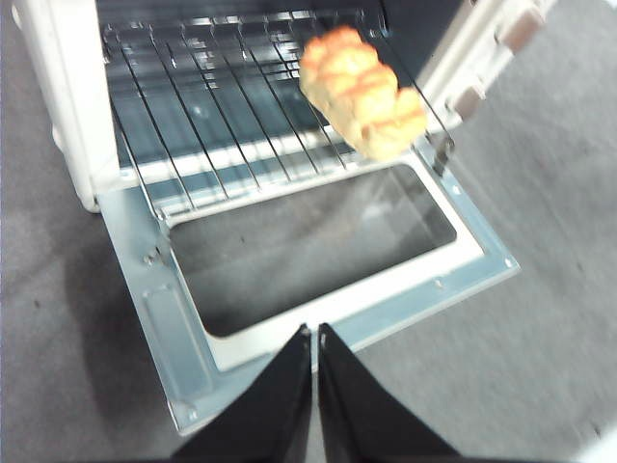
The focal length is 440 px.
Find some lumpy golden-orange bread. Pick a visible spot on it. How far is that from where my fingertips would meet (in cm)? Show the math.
Where the fingertips would meet: at (315, 320), depth ≈ 13.3 cm
Lumpy golden-orange bread: at (378, 116), depth ≈ 30.5 cm
Forward = object depth - fingertip depth = 30.5 - 13.3 = 17.2 cm
Right of the fingertips ≈ 4.4 cm
Down from the fingertips ≈ -10.7 cm
Total distance = √(forward² + right² + down²) = √(17.2² + 4.4² + (-10.7)²) = 20.7 cm
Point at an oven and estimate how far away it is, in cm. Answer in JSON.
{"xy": [254, 229], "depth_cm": 36.4}
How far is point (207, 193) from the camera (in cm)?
32.2
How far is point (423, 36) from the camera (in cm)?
34.4
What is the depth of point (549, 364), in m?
0.383
